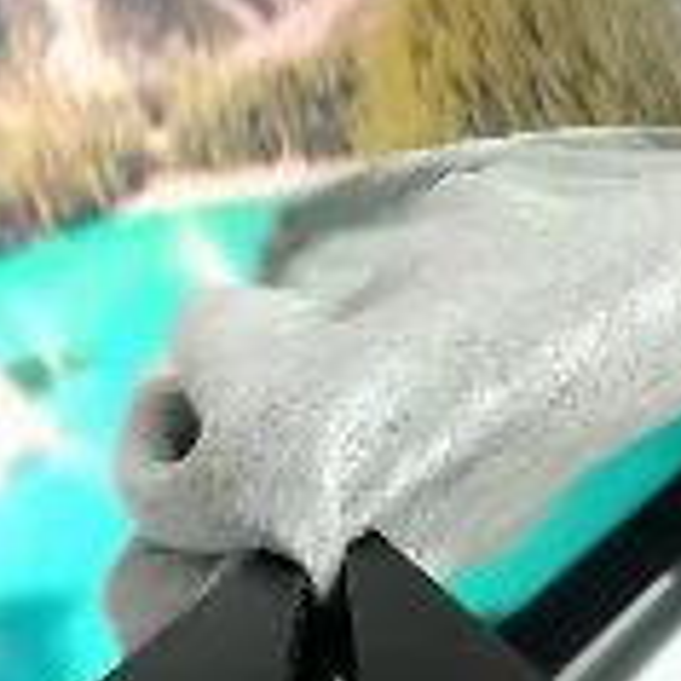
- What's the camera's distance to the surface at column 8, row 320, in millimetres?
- about 616 mm
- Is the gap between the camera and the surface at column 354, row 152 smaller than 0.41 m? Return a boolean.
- false
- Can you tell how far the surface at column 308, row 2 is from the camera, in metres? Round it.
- about 0.84 m
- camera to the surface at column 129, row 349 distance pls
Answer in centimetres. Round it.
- about 65 cm
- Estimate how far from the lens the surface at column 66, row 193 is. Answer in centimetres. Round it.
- about 67 cm
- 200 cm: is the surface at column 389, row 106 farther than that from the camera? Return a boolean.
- false
